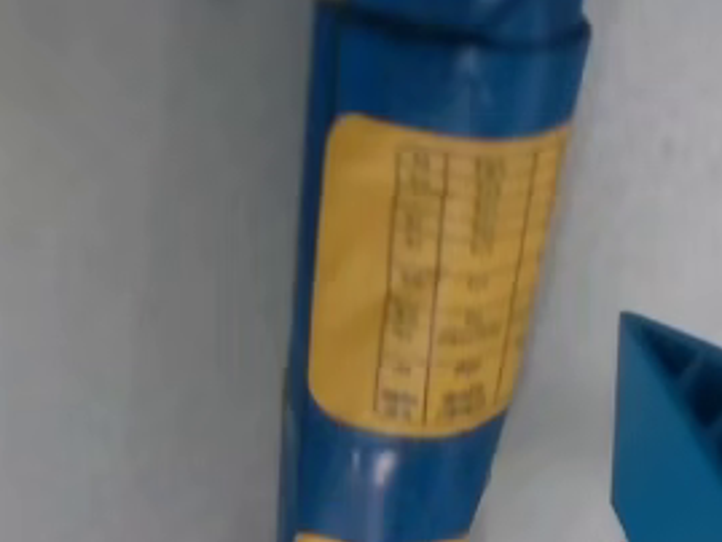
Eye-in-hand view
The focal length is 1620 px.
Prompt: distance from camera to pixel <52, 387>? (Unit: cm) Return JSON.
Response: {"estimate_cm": 27.3}

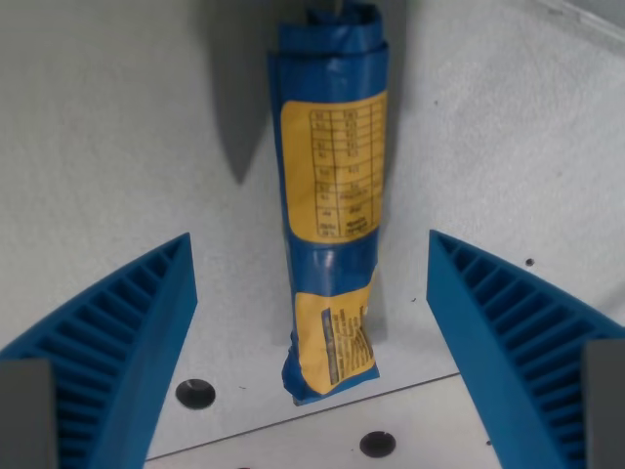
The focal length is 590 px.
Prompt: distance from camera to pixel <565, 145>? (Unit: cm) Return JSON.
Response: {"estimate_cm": 22.2}

